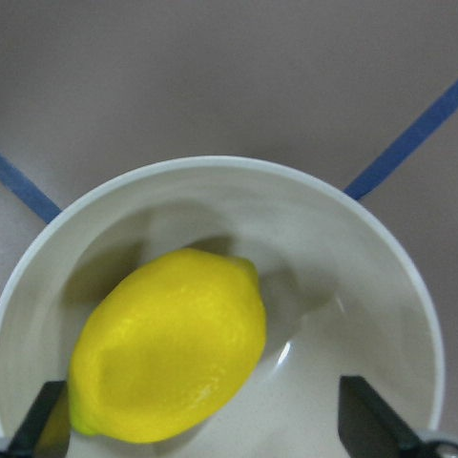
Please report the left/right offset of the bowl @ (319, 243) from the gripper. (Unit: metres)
Close to 0.050 m right.
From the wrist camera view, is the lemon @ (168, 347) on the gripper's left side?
yep
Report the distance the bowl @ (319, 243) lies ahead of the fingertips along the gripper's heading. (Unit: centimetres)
The bowl @ (319, 243): 2.7 cm.
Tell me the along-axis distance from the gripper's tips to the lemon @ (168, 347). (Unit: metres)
0.006 m.
